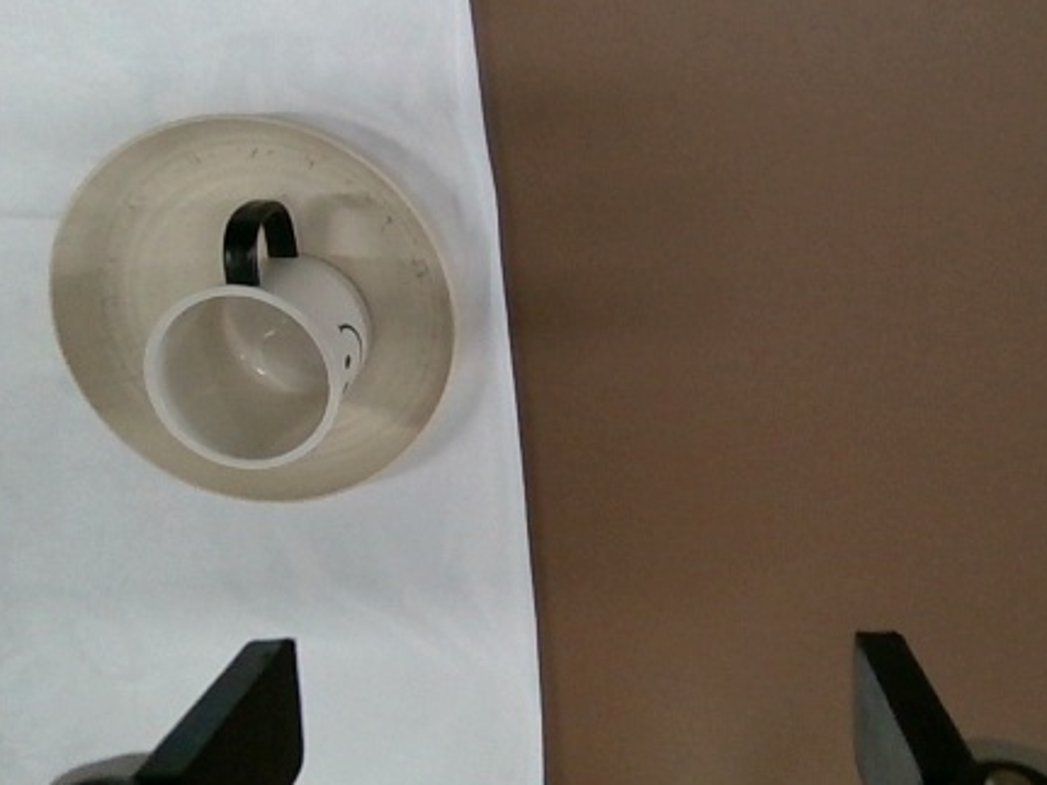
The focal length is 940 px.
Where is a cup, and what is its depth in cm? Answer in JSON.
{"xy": [253, 360], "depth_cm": 55.1}
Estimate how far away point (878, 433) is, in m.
0.56
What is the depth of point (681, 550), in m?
0.59
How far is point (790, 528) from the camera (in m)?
0.58
